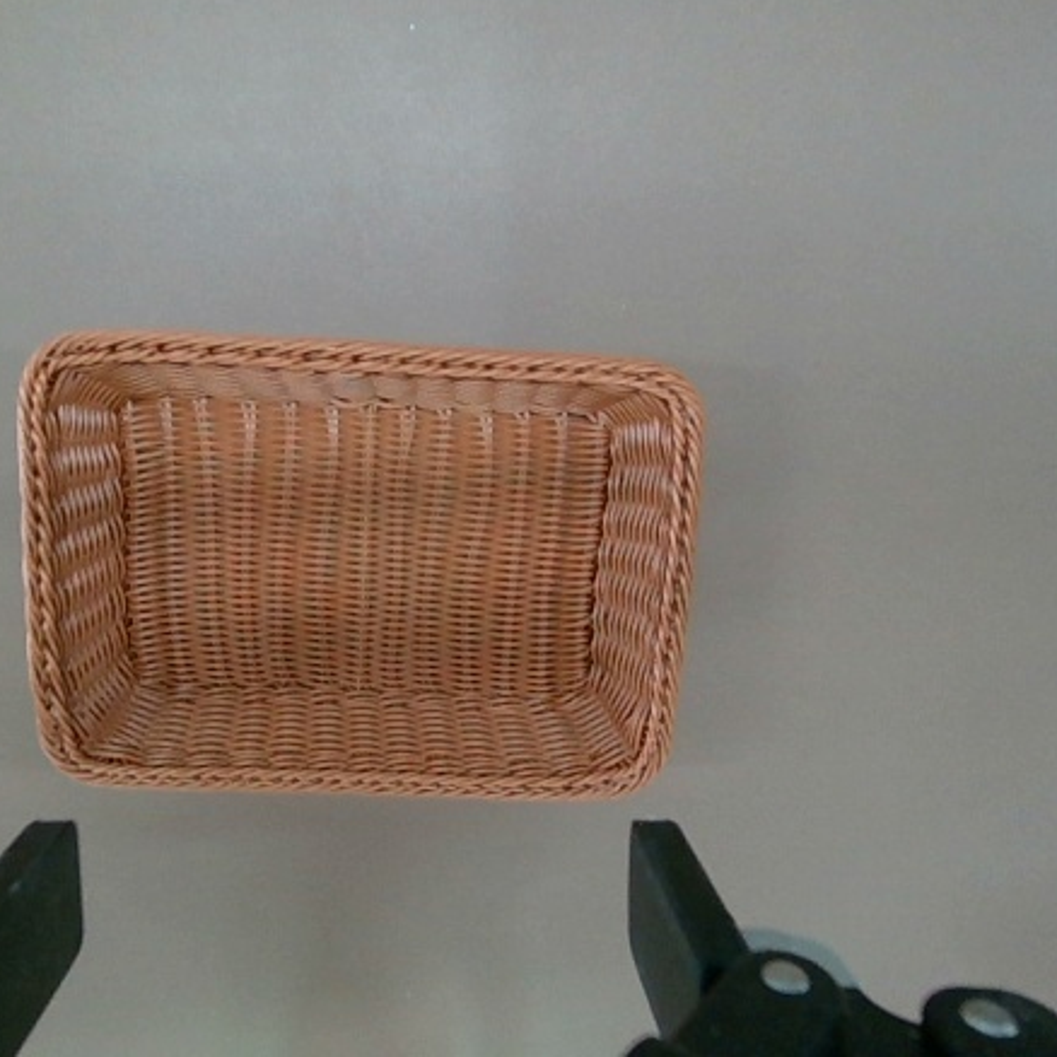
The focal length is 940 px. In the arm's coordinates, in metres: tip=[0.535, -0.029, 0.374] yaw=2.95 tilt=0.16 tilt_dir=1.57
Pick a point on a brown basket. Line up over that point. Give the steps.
Brown basket: pixel (329, 563)
Where the gripper would land: (375, 438)
Gap right in the image: about -0.029 m
Gap up in the image: about -0.072 m
Image right, in the arm's axes = (cos(yaw), sin(yaw)) = (cos(2.95), sin(2.95)) = (-0.982, 0.190)
Image up, in the arm's axes = (-sin(yaw), cos(yaw)) = (-0.190, -0.982)
Move = gap right * image right + gap up * image up = -0.029 * (-0.982, 0.190) + (-0.072) * (-0.190, -0.982) = (0.042, 0.065) m
New position = tip + move = (0.535, -0.029) + (0.042, 0.065) = (0.577, 0.036) m
Distance to move = sqrt(0.042^2 + 0.065^2) = 0.077 m
Lined up already (within 0.02 m)? 0.077 >= 0.02, so no
